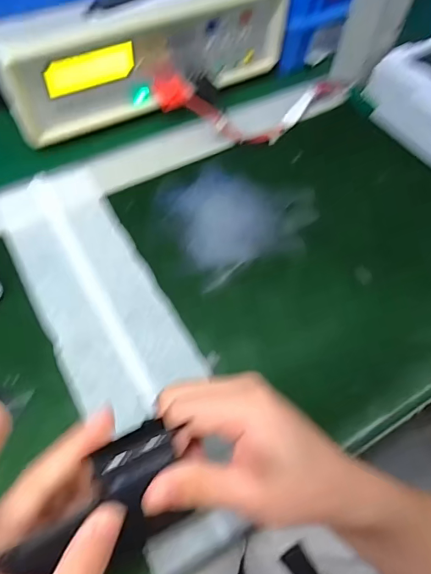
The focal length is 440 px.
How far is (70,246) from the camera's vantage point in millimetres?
375

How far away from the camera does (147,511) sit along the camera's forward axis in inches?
7.57

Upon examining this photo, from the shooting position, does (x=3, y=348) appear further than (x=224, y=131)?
No

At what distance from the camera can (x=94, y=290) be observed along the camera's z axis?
0.36 metres

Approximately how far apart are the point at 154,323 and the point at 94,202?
0.444ft

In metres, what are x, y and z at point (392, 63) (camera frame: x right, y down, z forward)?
(0.186, -0.235, 0.457)

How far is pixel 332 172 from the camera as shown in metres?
0.43

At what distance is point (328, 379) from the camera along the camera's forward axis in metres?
0.33

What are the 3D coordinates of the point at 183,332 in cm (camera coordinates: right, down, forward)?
(-2.5, 3.6, 34.0)

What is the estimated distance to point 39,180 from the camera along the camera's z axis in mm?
414

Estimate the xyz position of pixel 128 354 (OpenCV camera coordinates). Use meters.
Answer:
(-0.066, 0.051, 0.328)

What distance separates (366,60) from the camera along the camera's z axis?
45.0 centimetres

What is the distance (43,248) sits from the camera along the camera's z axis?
0.37 metres

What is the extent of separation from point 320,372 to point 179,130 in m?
0.27

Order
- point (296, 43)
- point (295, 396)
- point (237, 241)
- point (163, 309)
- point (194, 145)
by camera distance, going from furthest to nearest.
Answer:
point (296, 43)
point (194, 145)
point (237, 241)
point (163, 309)
point (295, 396)

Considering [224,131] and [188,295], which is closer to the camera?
[188,295]

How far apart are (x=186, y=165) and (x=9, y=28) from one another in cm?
18.4

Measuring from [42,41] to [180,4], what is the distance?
13.0 centimetres

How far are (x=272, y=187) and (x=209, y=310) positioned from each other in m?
0.15

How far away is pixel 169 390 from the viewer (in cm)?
23.1

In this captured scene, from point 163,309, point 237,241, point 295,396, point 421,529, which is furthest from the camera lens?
point 237,241

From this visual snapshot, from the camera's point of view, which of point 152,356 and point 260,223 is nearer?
point 152,356

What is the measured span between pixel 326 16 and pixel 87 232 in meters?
0.35
